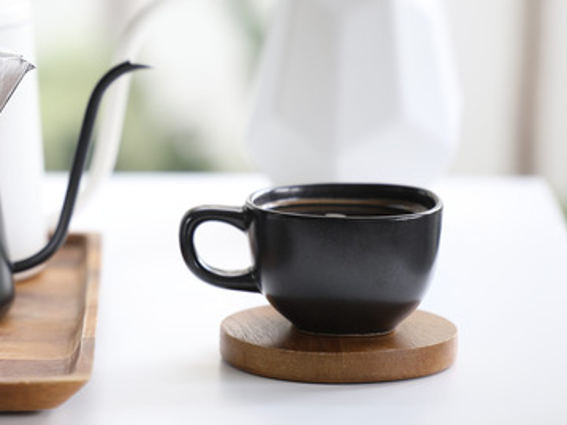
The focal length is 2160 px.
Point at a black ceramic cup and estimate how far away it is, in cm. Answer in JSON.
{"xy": [331, 251], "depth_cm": 92.3}
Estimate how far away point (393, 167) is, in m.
1.18
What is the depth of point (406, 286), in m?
0.93
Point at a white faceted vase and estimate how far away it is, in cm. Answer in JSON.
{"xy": [355, 67], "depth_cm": 117.1}
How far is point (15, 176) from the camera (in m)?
1.05
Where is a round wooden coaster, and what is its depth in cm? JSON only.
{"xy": [336, 352], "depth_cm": 93.1}
